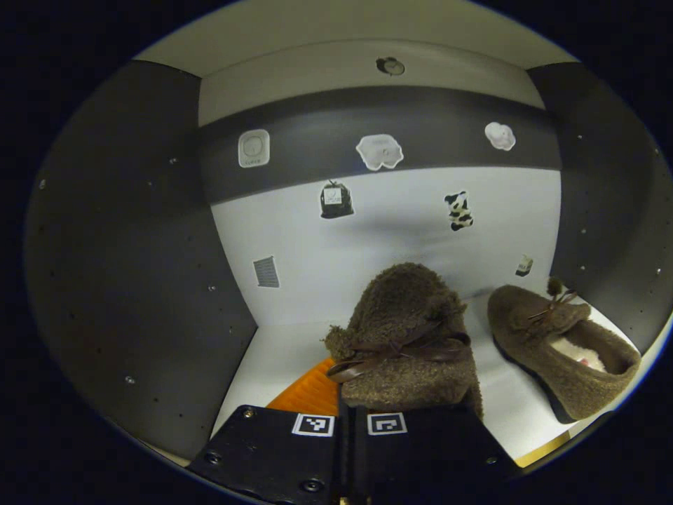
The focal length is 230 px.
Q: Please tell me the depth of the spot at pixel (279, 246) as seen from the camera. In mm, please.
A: 258mm
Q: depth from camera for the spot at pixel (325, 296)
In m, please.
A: 0.283m
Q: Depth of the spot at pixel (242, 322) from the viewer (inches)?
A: 10.7in
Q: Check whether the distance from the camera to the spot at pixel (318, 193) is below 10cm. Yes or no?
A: No
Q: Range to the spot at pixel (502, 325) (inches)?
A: 6.6in
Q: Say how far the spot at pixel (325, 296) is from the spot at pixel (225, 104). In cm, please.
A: 30.4cm
